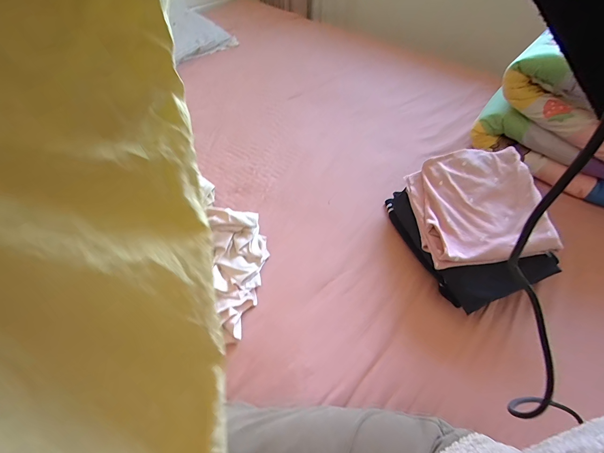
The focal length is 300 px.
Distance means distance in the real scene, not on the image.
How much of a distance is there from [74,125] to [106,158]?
28 mm

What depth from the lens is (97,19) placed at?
172mm

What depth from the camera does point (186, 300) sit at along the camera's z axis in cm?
29.0

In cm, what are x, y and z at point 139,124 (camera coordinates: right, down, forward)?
(-12.2, -7.7, 22.3)

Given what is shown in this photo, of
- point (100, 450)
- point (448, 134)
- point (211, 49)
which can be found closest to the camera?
point (100, 450)

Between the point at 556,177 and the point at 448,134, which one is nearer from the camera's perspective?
the point at 556,177

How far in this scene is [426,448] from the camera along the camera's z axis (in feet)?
1.305

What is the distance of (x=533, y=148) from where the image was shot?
91.8 centimetres

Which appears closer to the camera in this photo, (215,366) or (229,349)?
(215,366)

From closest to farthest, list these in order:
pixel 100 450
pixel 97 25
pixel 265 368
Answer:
1. pixel 97 25
2. pixel 100 450
3. pixel 265 368

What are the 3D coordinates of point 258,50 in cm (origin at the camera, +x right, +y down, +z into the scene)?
(-22.7, -91.0, 153.3)

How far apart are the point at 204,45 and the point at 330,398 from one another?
1513 millimetres

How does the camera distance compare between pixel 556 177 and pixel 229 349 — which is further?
pixel 556 177

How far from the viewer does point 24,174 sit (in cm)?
19.0

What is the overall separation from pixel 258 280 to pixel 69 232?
0.468 metres

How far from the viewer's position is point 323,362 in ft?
1.865

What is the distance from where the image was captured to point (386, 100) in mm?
1391

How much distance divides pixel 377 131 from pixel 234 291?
0.714 metres

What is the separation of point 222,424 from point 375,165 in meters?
0.805

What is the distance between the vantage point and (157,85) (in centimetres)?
21.3

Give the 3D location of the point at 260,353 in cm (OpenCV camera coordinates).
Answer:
(-8.2, 24.9, 58.2)

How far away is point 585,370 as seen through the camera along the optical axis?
577 millimetres

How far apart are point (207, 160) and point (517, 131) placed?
3.180 ft
